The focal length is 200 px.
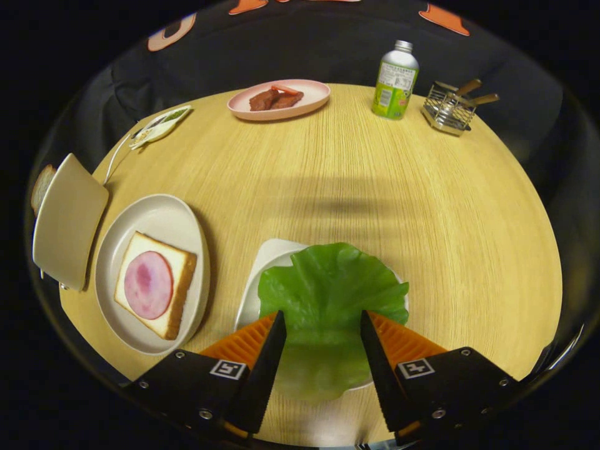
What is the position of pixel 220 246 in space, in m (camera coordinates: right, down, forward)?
(-0.078, 0.023, 0.191)

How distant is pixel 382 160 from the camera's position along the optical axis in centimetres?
23.0

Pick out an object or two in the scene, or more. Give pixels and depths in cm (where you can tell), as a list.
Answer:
- pale round plate (159, 212): 20.9 cm
- small white tray (270, 257): 17.5 cm
- wooden desk (419, 206): 19.0 cm
- cream toaster (69, 218)

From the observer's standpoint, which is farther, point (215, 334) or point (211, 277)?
point (211, 277)

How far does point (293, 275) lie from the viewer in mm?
153

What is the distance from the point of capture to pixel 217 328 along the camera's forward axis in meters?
0.150

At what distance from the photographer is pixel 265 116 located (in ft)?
0.914

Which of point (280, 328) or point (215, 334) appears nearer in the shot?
point (280, 328)

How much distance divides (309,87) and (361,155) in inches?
11.26

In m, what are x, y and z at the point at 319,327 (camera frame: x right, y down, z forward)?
(0.012, 0.086, 0.133)

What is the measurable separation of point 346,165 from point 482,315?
9.63 inches

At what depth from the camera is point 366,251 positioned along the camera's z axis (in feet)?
0.562

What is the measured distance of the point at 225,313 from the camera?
15.7cm

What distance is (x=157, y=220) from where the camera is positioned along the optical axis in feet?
0.678

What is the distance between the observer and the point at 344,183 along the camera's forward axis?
0.703 ft

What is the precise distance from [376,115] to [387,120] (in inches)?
0.89

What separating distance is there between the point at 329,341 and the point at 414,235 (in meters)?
0.134
